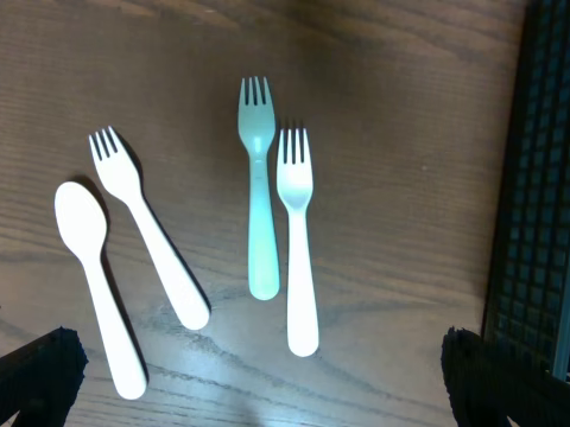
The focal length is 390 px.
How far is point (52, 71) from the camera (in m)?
0.278
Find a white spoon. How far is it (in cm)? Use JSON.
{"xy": [95, 291], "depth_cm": 27.6}
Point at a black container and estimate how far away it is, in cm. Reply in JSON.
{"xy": [563, 178], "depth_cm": 21.9}
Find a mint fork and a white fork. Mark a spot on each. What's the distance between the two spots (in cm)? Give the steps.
Mint fork: at (255, 203), depth ≈ 27.9 cm
White fork: at (298, 248), depth ≈ 27.8 cm
Gap in the image plane ≈ 4.5 cm
Depth gap = 27.9 − 27.8 = 0.1 cm
Straight-line distance = √(gap in the image plane² + depth gap²) = √(4.5² + 0.1²) = 4.5 cm
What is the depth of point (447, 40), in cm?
28.2
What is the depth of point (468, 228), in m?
0.283
